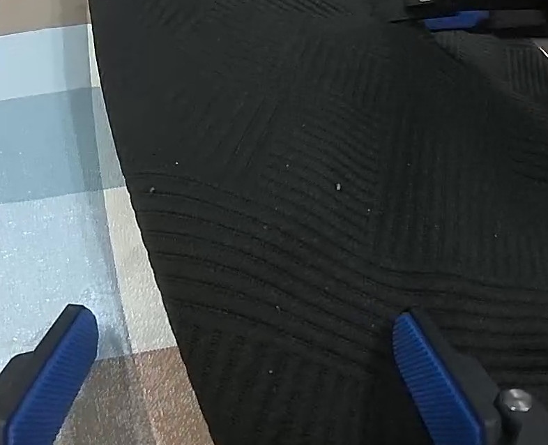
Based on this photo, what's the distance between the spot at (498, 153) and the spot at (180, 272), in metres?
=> That's roughly 0.164 m.
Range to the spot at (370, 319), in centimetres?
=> It's 12.7 cm away.
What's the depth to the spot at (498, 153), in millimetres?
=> The spot at (498, 153) sits about 192 mm away.
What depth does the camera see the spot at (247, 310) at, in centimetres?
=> 11.8 cm.
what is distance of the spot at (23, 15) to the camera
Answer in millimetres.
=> Roughly 204 mm.
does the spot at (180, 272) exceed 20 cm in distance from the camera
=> nope
